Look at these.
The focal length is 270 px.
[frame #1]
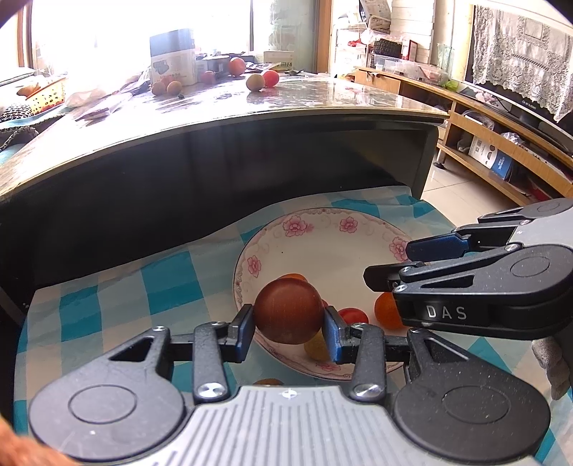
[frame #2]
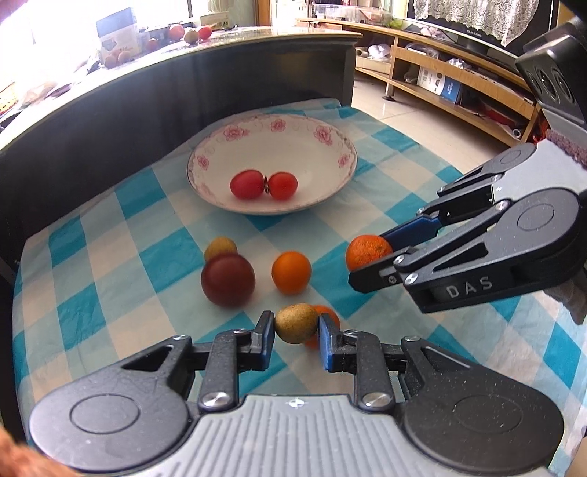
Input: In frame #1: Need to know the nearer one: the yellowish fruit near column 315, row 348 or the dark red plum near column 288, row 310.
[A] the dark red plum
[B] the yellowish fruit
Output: A
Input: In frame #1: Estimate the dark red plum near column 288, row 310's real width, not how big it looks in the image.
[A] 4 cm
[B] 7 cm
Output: A
